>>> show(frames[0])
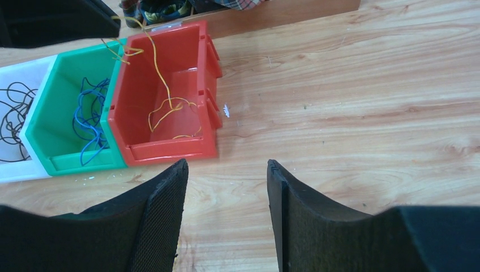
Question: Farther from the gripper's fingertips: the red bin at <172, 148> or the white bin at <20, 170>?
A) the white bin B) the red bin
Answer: A)

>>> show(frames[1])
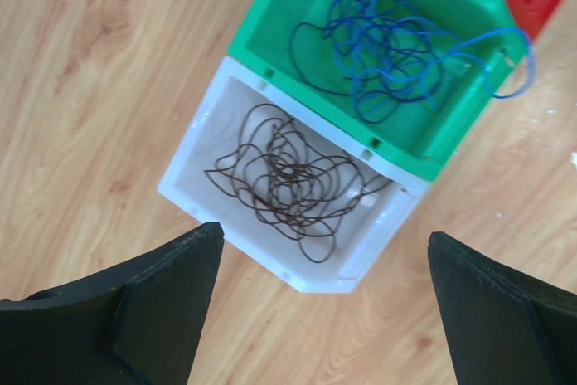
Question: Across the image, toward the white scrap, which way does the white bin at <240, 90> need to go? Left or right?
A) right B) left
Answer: A)

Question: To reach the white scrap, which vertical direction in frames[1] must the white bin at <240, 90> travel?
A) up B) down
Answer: B)

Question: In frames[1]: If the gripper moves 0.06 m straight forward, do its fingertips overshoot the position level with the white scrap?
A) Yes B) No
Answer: B)

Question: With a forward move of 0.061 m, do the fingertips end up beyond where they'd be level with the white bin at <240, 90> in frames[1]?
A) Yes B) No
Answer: B)

